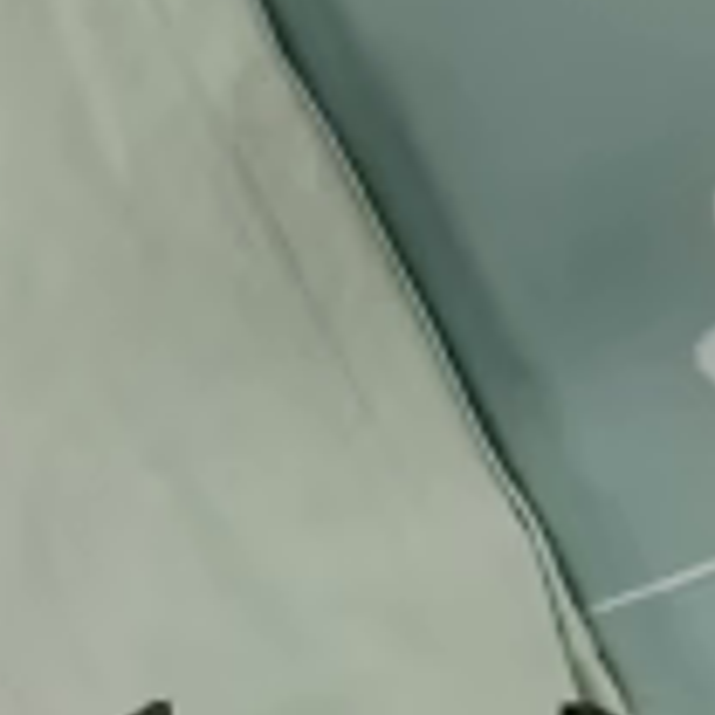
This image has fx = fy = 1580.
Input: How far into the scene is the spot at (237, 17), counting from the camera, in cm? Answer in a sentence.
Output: It's roughly 23.7cm from the lens.
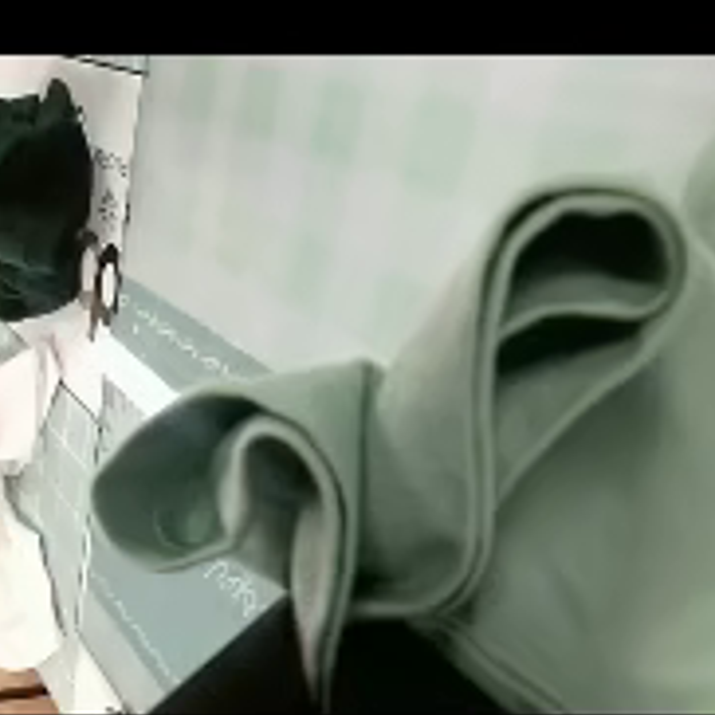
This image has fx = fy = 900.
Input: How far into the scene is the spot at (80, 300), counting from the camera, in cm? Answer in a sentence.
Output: It's roughly 78.6cm from the lens.
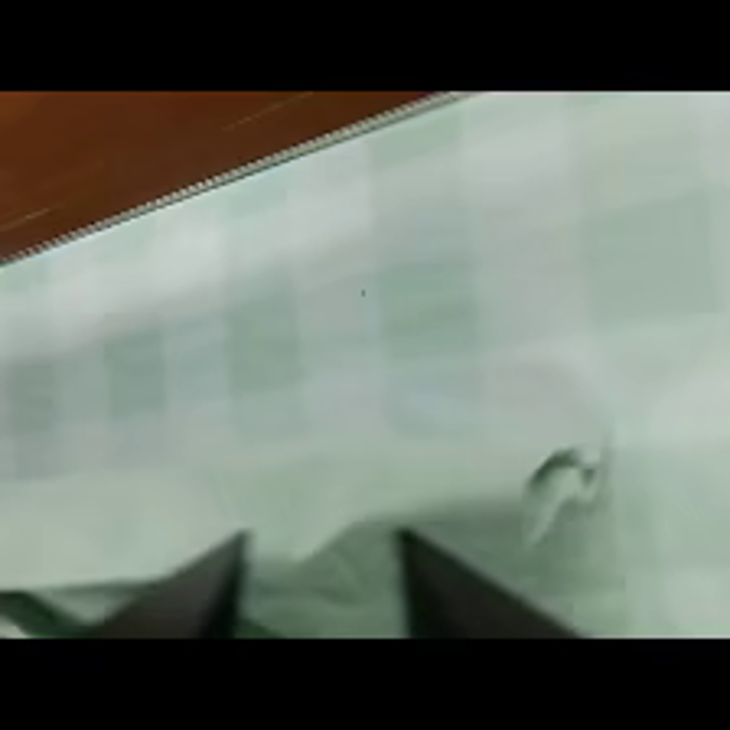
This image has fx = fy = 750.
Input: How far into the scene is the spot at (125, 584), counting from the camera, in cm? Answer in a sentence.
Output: It's roughly 37.3cm from the lens.
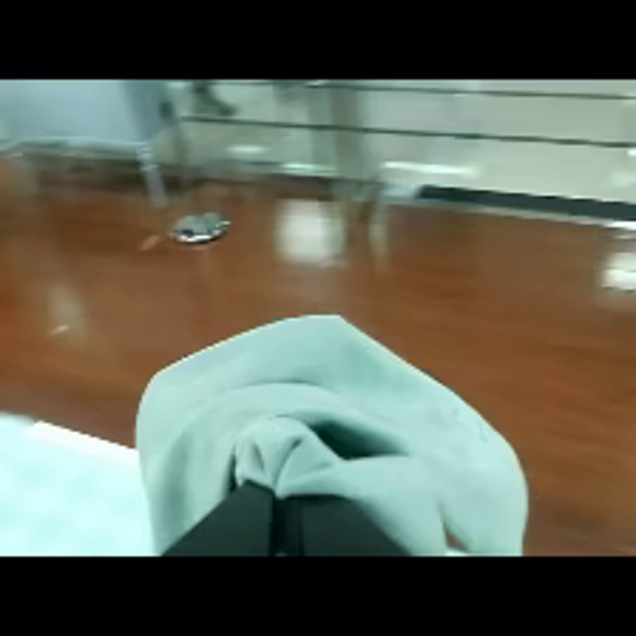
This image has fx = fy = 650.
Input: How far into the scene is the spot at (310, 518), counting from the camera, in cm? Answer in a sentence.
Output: It's roughly 15.2cm from the lens.
